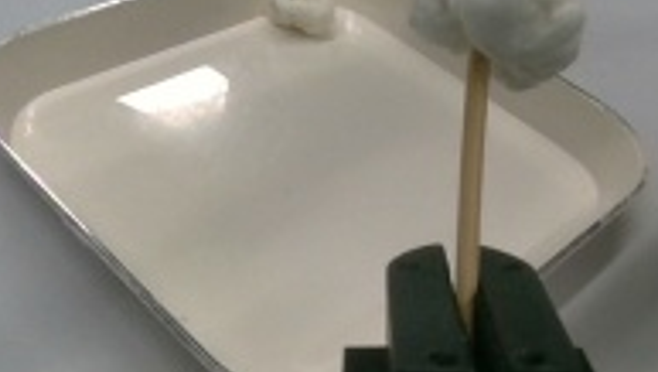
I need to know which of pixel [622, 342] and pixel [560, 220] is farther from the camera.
Pixel [560, 220], by depth.

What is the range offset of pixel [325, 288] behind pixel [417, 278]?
By about 8.5 centimetres.

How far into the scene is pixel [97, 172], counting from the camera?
Its depth is about 20.4 centimetres.

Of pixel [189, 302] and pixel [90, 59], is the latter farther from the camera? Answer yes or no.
Yes

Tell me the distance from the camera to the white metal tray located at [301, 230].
About 19.7 centimetres from the camera.

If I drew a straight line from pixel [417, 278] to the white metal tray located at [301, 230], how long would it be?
It comes to 10.1 centimetres.

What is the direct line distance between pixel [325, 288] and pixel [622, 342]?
I'd say 7.7 centimetres.

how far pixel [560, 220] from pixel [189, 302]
Approximately 10.8 centimetres.

